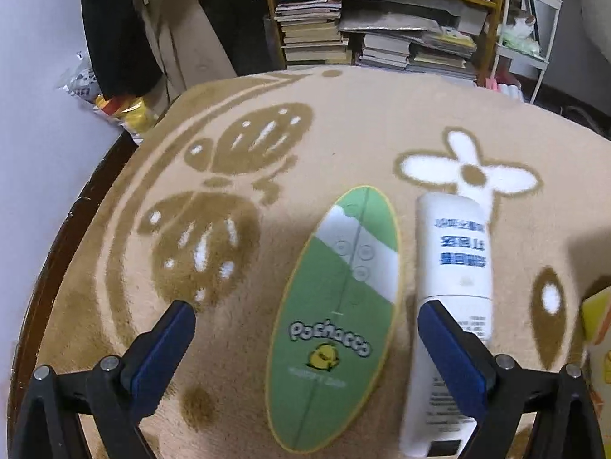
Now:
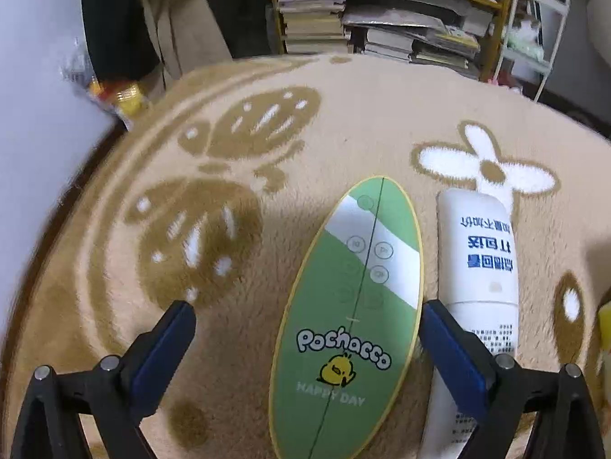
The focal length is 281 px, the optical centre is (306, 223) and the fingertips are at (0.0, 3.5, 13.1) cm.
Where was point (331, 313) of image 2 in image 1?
[318, 307]
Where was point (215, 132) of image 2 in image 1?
[217, 149]
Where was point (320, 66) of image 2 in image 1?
[314, 81]
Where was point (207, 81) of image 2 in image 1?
[208, 100]
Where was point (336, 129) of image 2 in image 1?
[326, 143]
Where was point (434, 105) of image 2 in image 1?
[419, 114]
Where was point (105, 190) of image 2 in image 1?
[118, 205]
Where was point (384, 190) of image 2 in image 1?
[369, 198]
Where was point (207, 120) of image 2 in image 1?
[210, 138]
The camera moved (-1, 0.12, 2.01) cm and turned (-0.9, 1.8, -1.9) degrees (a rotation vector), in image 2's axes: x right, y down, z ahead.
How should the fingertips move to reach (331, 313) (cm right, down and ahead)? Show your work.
Same point in image 1: (318, 307)
Lens distortion: small
With the camera's turn undone = (318, 307) rotated by (0.9, -1.8, 1.9) degrees = (306, 302)
Parallax in x = 306 − 331 = -25 px
Pixels from centre = 306 − 306 = 0 px
Depth = (focal length × move right − pixels from centre × move ahead) / parallax = (281 × (-1) − 0 × 2.01) / (-25) = (-281 − 0) / (-25) = -281 / (-25) = 11.2 cm
Right of the camera = (x − centre x) × depth / focal length = (331 − 306) × 11.2 / 281 = 1.0 cm
Down from the camera = (y − centre y) × depth / focal length = (313 − 223) × 11.2 / 281 = 3.6 cm
Offset = (right, down, depth) − fingertips = (1.0, 3.6, 11.2) − (0.0, 3.5, 13.1) = (1.0, 0.1, -1.9) cm
Between the fingers? yes
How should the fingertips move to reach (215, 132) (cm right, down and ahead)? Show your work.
Same point in image 1: (217, 149)
Lens distortion: small
With the camera's turn undone = (217, 149) rotated by (0.9, -1.8, 1.9) degrees = (209, 140)
Parallax in y = 140 − 132 = 8 px, too small to triangulate
Depth by eye ≈ 20.8 cm
Right of the camera ≈ -7.3 cm
Down from the camera ≈ -7.3 cm
Offset = (right, down, depth) − fingertips = (-7.3, -7.3, 20.8) − (0.0, 3.5, 13.1) = (-7.3, -10.8, 7.7) cm
Between the fingers? no
